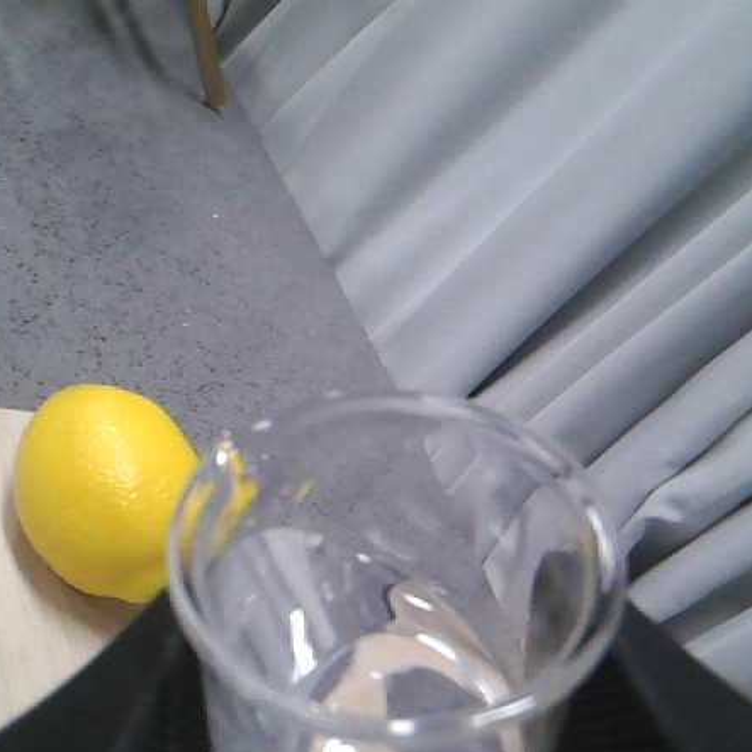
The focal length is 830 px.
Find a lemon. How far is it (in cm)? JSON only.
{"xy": [106, 462], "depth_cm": 29.3}
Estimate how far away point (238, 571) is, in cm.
10.2
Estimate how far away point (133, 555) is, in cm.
29.1
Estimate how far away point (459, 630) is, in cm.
12.1
